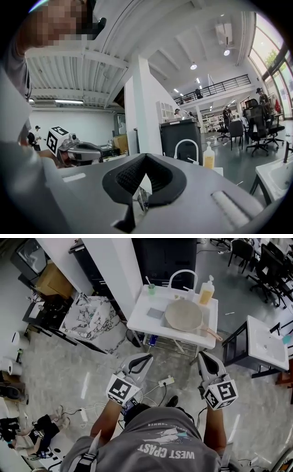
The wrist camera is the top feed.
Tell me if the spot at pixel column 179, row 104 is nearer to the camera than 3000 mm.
no
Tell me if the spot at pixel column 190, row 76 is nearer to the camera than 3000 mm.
no
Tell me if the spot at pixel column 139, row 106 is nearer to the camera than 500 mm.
no
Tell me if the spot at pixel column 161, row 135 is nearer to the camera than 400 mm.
no
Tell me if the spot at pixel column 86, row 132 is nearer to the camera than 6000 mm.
yes
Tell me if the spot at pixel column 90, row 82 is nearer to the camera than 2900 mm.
yes
